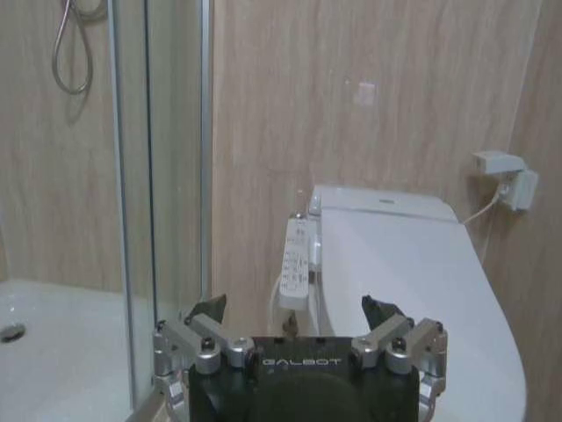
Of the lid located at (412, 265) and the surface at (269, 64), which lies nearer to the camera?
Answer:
The lid located at (412, 265).
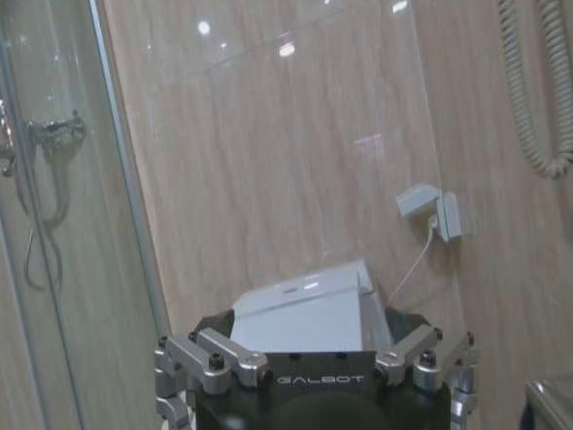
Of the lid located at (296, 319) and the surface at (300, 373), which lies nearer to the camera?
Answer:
The surface at (300, 373).
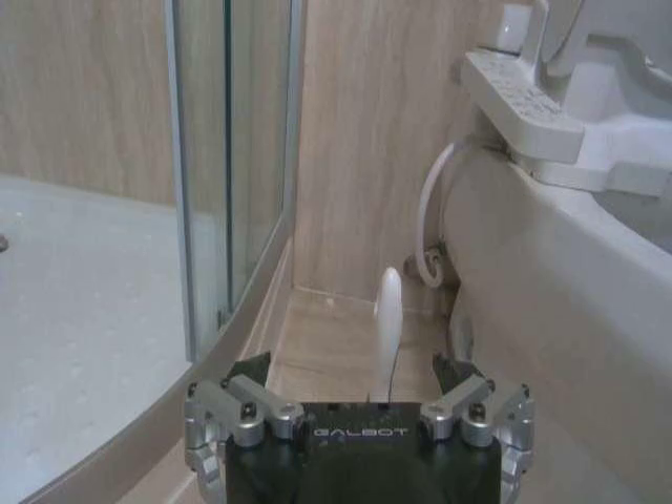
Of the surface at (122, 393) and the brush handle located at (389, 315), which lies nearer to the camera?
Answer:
The brush handle located at (389, 315).
